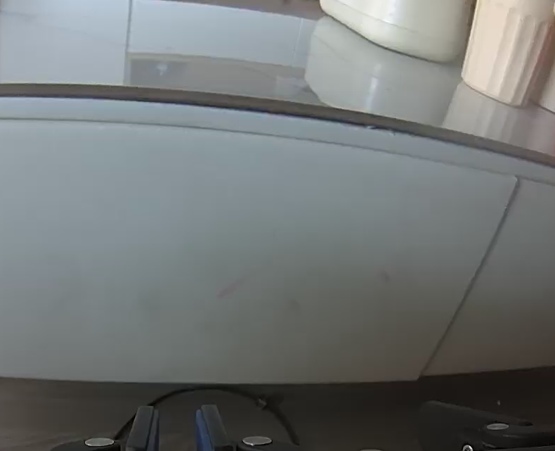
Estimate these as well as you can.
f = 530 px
Prompt: The spot at pixel <110, 423> vs the grey tabletop at <46, 38>, which is nearer the lens? Tell me briefly.
Response: That's the grey tabletop at <46, 38>.

Prompt: Compare the depth of the cream oval tub at <390, 3> and the cream pitcher at <516, 38>; which is closer to the camera? Tell me briefly.
Response: I'd say the cream pitcher.

Prompt: How far is the spot at pixel <113, 394> from me, looking through this camera? Give it in centimetres. Tell me briefly.
Response: That's 59.5 cm.

Prompt: Let me check the distance from the spot at pixel <113, 394> to the cream pitcher at <516, 38>. Give it in centimetres. Tell me briefly.
Response: 60.6 cm

Prompt: The spot at pixel <74, 392> vs the spot at pixel <296, 378>, which is nearer the lens? Tell me briefly.
Response: The spot at pixel <296, 378>, by the look of it.

Prompt: From where the camera stands, is the spot at pixel <413, 348> or the spot at pixel <147, 283> closer? Tell me briefly.
Response: It looks like the spot at pixel <147, 283> is nearer.

Prompt: How far back from the lens is the spot at pixel <217, 159>? Give it in centimetres. Tell me briefly.
Response: Close to 33.1 cm.

